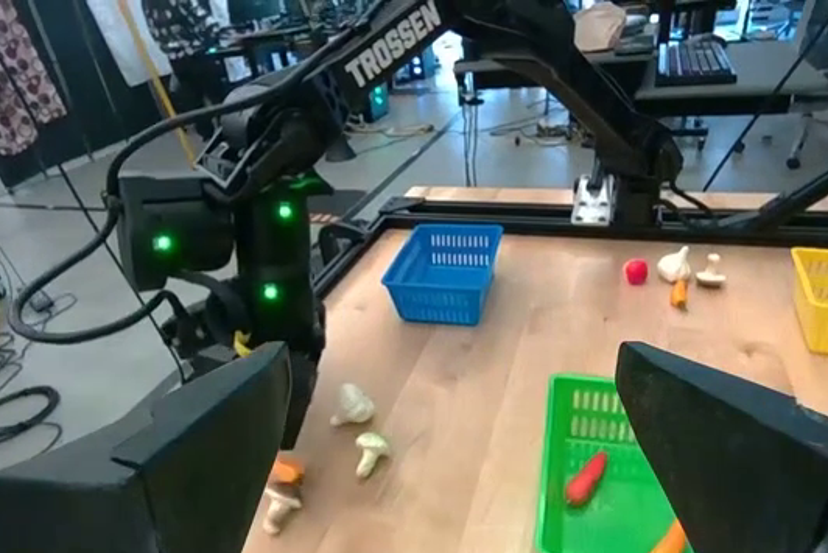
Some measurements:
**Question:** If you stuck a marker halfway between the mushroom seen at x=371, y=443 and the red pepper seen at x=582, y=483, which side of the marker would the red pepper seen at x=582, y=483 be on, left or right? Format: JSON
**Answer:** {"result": "right"}

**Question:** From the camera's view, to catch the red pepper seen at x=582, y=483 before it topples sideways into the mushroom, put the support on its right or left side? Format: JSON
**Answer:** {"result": "left"}

